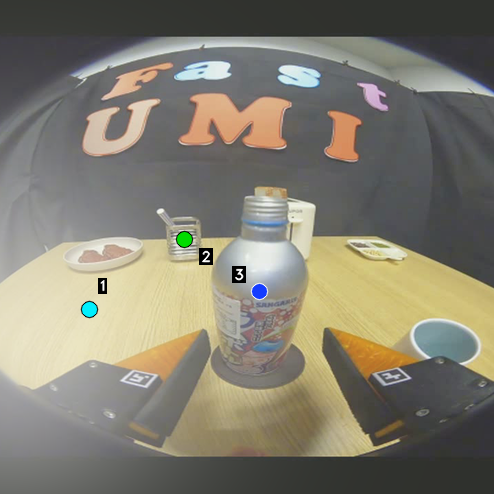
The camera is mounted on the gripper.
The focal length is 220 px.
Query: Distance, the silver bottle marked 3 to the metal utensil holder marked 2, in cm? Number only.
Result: 42.3
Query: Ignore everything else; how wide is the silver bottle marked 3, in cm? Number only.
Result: 7.1
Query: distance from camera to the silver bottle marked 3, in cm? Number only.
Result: 15.2
